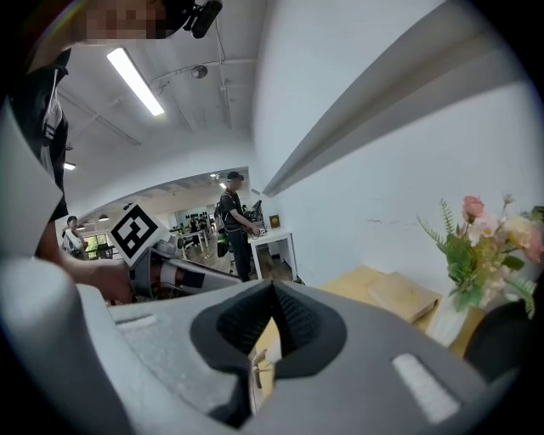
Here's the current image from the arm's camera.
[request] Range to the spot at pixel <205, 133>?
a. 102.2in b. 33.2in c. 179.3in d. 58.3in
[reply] a
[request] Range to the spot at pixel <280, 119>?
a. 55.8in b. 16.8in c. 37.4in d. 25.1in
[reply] c
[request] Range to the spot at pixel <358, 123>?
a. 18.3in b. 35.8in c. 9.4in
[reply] a
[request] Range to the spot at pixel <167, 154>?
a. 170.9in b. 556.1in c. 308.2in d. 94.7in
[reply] d
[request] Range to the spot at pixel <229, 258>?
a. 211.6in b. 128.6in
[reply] b
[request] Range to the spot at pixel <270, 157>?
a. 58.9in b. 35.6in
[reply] a
